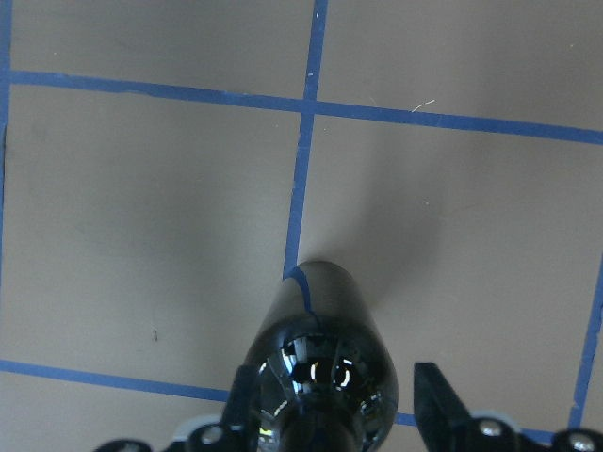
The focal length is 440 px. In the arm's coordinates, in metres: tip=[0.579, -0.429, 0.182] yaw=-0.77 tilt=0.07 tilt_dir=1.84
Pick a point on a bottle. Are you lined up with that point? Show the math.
Bottle: pixel (317, 347)
Where the gripper would land: (336, 360)
Offset right in the picture ≈ -0.008 m
Offset up in the picture ≈ 0.005 m
Picture right, in the arm's axes = (cos(yaw), sin(yaw)) = (cos(-0.77), sin(-0.77)) = (0.718, -0.696)
Picture up, in the arm's axes = (-sin(yaw), cos(yaw)) = (0.696, 0.718)
Move = offset right × picture right + offset up × picture up = -0.008 × (0.718, -0.696) + 0.005 × (0.696, 0.718) = (-0.002, 0.009) m
New position = tip + move = (0.579, -0.429) + (-0.002, 0.009) = (0.577, -0.420) m
Distance to move = √((-0.002)² + 0.009²) = 0.009 m
Lined up (within 0.02 m)? 0.009 < 0.02, so yes
